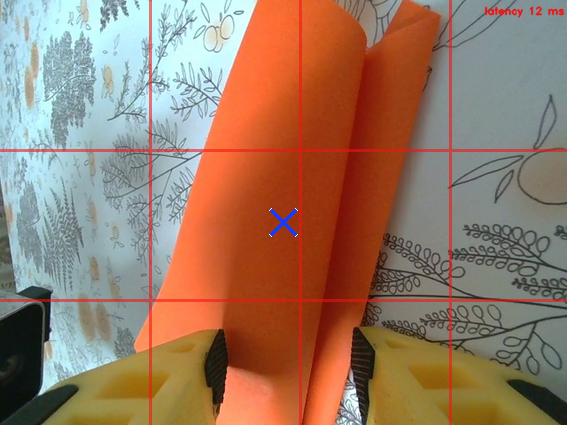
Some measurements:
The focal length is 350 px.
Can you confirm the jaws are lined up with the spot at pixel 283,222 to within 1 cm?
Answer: No
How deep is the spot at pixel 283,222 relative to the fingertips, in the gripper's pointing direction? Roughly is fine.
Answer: 1 cm
